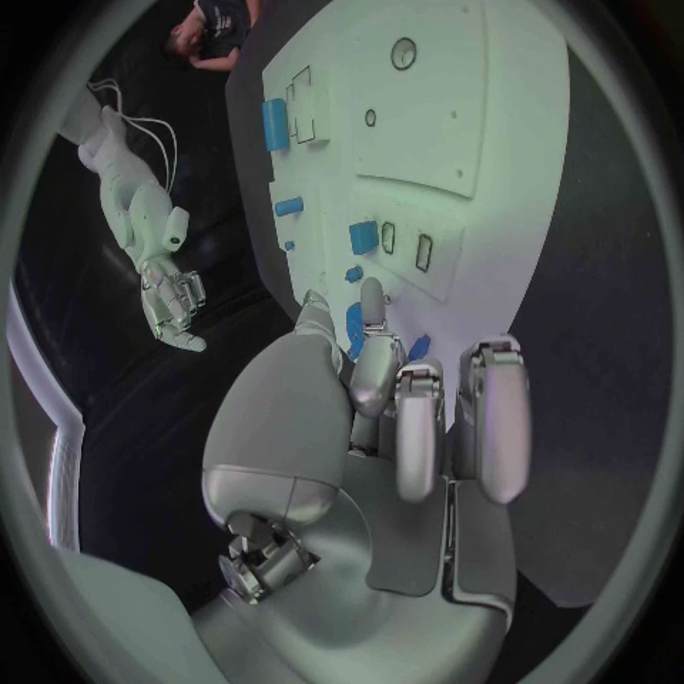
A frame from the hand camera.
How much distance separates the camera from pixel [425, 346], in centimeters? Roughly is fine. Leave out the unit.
18
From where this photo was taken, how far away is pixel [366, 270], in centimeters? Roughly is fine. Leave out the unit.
21
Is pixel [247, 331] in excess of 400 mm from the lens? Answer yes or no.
yes
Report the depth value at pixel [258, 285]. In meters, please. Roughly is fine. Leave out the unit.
1.06
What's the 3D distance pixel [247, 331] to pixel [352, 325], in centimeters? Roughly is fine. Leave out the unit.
82
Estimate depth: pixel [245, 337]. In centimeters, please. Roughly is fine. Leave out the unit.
88
